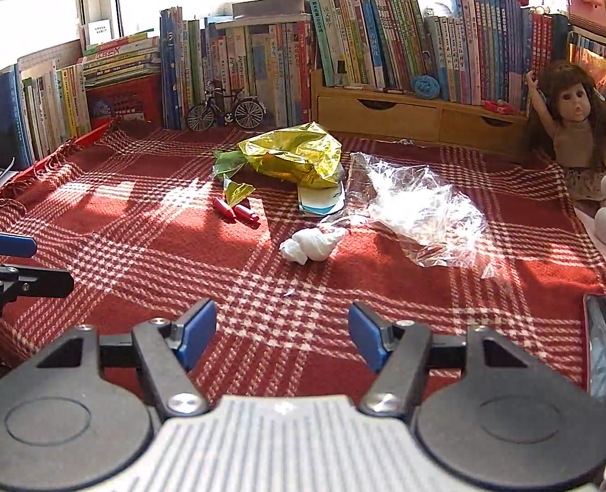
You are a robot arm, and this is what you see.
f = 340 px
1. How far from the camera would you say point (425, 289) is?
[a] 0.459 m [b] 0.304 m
[b] 0.304 m
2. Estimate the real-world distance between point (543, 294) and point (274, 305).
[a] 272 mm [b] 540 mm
[a] 272 mm
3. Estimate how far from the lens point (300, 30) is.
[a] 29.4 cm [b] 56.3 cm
[b] 56.3 cm
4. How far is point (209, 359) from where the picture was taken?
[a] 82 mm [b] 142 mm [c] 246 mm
[c] 246 mm
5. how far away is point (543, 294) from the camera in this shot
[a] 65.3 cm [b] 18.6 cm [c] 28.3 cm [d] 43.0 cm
[c] 28.3 cm
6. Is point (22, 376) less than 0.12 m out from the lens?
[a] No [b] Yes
[b] Yes
